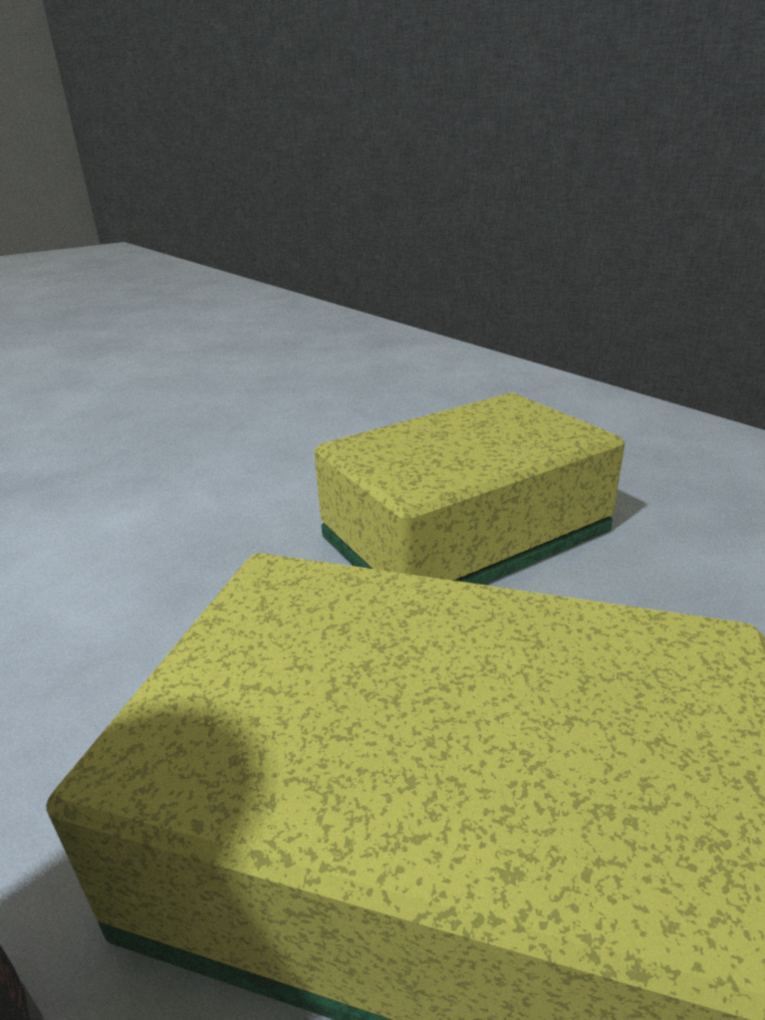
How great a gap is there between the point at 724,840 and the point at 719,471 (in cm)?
21.2

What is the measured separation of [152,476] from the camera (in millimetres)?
286

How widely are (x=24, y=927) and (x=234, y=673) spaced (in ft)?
0.201

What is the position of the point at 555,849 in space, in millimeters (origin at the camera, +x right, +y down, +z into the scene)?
(24, 47, 91)

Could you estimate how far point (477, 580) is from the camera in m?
0.205

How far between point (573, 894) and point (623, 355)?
2.354 metres

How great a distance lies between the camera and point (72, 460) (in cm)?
30.4

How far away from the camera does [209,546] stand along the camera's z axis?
0.235 meters

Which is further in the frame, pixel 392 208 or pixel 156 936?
pixel 392 208

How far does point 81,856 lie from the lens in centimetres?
10.4

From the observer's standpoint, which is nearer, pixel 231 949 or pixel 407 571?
pixel 231 949

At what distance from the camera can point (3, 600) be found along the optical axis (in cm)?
21.1

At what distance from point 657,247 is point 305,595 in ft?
7.354

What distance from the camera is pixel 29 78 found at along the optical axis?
2581mm

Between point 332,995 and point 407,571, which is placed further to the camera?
point 407,571

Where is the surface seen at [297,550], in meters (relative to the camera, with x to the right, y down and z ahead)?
(-0.030, 0.014, 0.231)

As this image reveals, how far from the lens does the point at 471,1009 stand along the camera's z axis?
92mm
